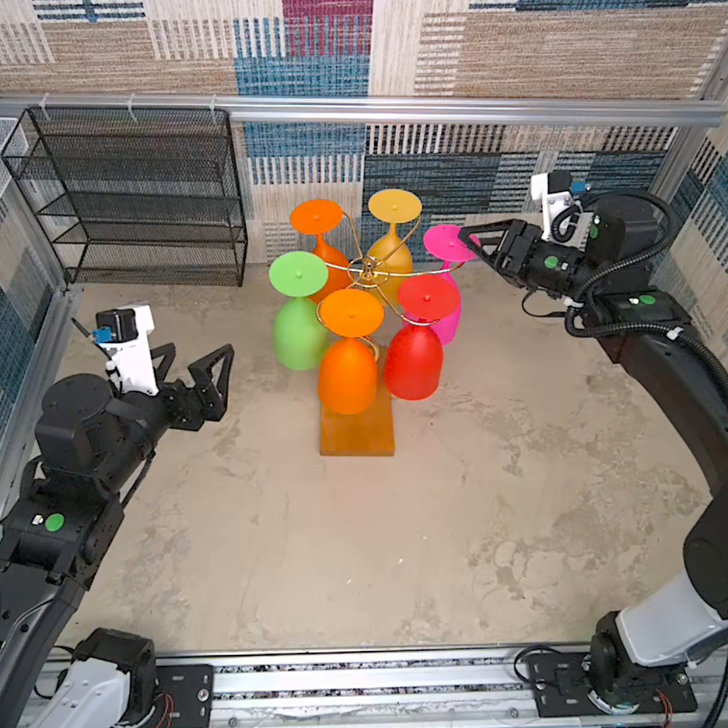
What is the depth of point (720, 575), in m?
0.47
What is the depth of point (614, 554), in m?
0.86
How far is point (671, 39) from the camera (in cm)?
91.6
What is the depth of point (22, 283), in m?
1.14
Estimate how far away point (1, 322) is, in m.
1.06
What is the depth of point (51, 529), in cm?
49.4
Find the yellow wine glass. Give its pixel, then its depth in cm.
(390, 261), 90.1 cm
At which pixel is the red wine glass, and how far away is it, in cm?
(414, 349), 77.7 cm
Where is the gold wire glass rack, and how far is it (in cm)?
(366, 266), 77.7 cm
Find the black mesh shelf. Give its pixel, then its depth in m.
(123, 196), 1.126 m
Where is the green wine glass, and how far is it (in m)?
(298, 276), 0.752 m
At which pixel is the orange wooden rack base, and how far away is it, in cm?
(371, 433), 97.0 cm
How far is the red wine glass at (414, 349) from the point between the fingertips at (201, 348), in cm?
27.6
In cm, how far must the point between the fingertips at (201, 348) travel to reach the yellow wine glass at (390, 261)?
34.3
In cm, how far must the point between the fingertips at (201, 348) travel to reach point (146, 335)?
10.8
